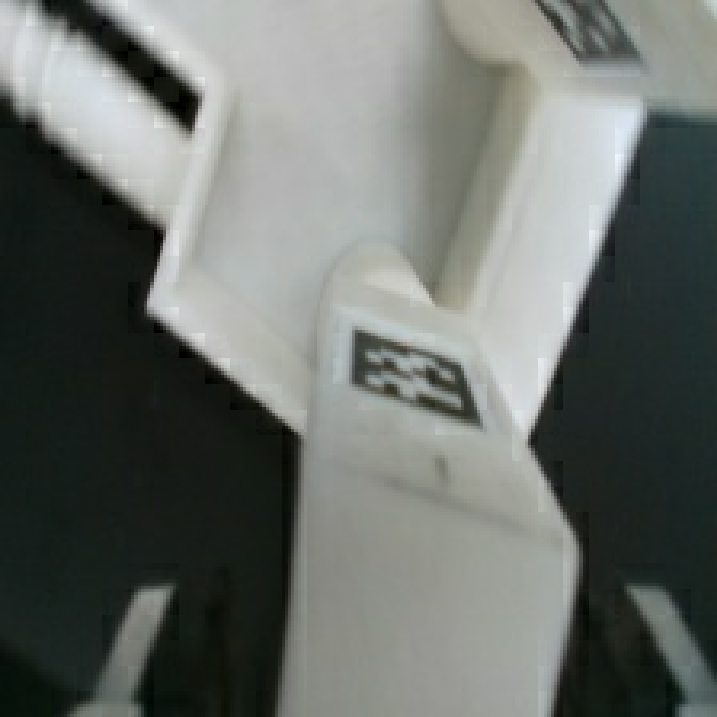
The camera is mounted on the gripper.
> distance from camera to point (212, 91) in centimeters?
13.1
> Please report how much more distance separates the camera from point (667, 584) than from point (379, 174). (Unit: centimeters)
3.8
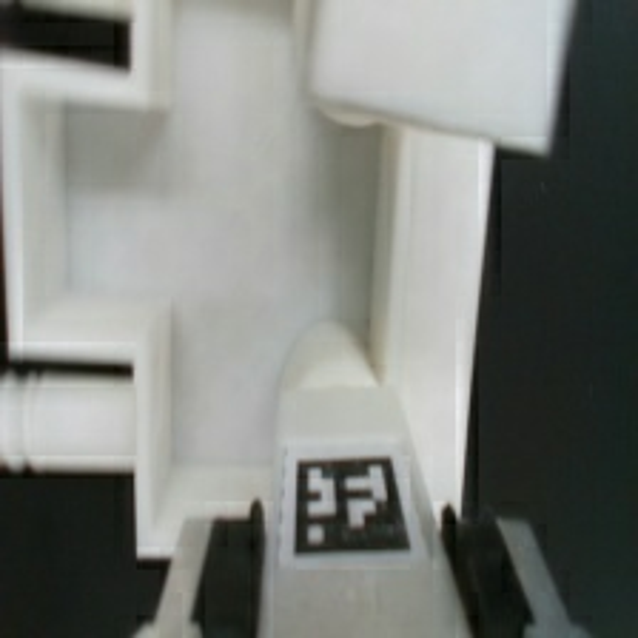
> distance from camera to the dark table seen at (571, 371) in centimeters?
15.8
> Please report how much more distance separates the camera from point (297, 317) than from point (160, 81). (Unit: centimeters)
2.5
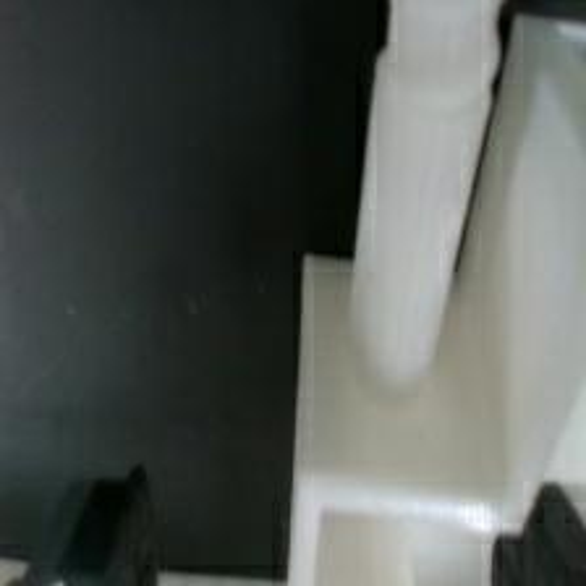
> distance from camera to the white slab seen at (451, 419) in centimeters?
6.9
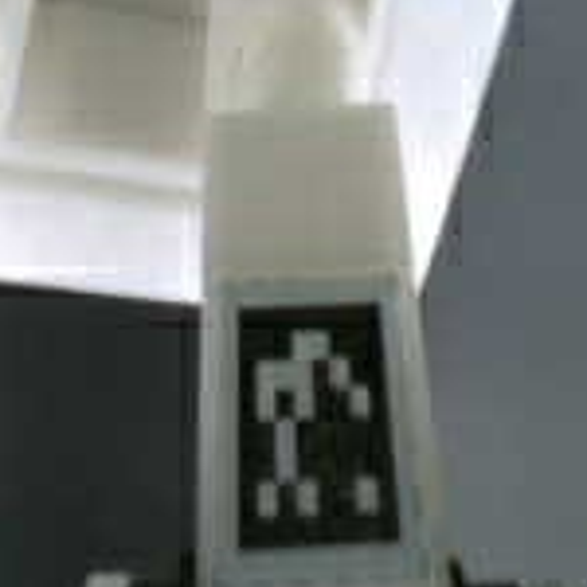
> distance from camera to point (197, 338) in centimeters?
20.8
